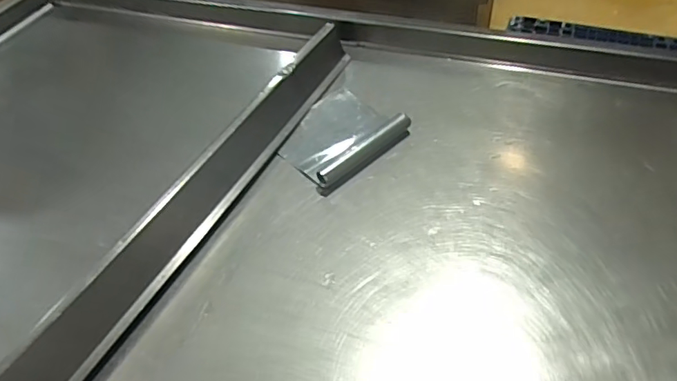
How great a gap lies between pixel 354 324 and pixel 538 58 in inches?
28.92

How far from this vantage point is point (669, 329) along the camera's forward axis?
487mm

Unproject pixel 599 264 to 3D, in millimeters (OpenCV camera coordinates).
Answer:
(268, 76, 536)

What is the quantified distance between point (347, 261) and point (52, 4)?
0.821 metres

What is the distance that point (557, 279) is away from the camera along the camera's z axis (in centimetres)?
53.0

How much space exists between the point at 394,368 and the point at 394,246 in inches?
5.38

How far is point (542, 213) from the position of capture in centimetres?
58.3

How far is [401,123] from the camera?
2.243 ft

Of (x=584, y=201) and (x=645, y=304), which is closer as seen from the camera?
(x=645, y=304)

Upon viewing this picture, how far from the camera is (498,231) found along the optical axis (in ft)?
1.878

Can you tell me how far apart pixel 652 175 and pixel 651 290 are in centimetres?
16.1

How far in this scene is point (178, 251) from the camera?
0.581 metres

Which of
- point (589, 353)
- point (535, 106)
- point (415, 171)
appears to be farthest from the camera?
point (535, 106)

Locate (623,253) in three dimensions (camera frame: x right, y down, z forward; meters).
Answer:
(0.295, 0.065, 0.539)

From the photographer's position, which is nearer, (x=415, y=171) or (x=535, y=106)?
(x=415, y=171)

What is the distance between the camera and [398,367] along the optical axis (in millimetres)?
485

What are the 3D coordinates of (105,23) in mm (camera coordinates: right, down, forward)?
(-456, -326, 1020)

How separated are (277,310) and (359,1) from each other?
158.9cm

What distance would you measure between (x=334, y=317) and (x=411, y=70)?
0.435 meters

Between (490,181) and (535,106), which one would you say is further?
(535,106)

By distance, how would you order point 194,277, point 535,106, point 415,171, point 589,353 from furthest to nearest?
point 535,106 → point 415,171 → point 194,277 → point 589,353

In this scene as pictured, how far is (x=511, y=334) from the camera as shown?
0.494 metres

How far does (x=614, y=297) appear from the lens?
0.510 metres
